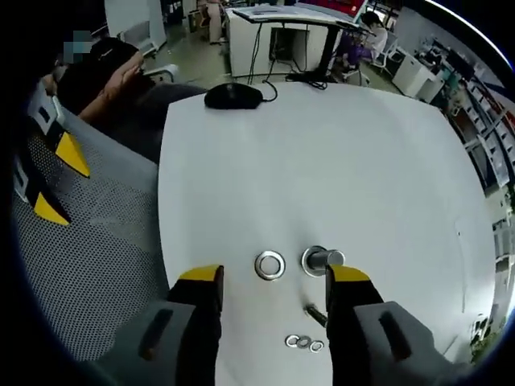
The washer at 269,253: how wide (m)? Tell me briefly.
0.036 m or so.
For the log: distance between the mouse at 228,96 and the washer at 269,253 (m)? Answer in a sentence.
It comes to 0.275 m.
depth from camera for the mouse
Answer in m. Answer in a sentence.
The mouse sits about 0.273 m away.
